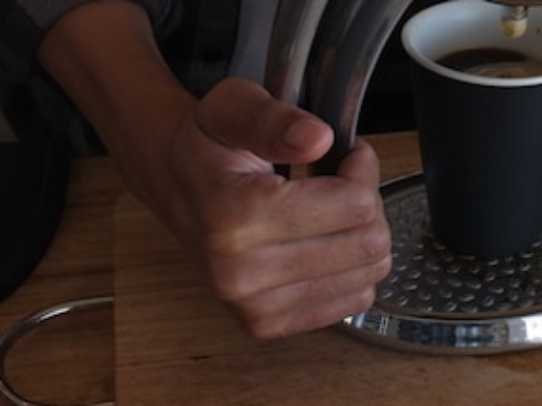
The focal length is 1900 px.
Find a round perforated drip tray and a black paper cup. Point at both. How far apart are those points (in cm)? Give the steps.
Round perforated drip tray: pixel (523, 284), depth: about 93.1 cm
Black paper cup: pixel (491, 121), depth: about 89.5 cm
Offset across the image: about 8.3 cm
Depth offset = 93.1 - 89.5 = 3.6 cm
Distance = sqrt(offset across the image^2 + depth offset^2) = sqrt(8.3^2 + 3.6^2) = 9.0 cm
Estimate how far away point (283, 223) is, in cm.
84.9
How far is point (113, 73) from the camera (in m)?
0.94
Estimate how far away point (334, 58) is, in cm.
87.2
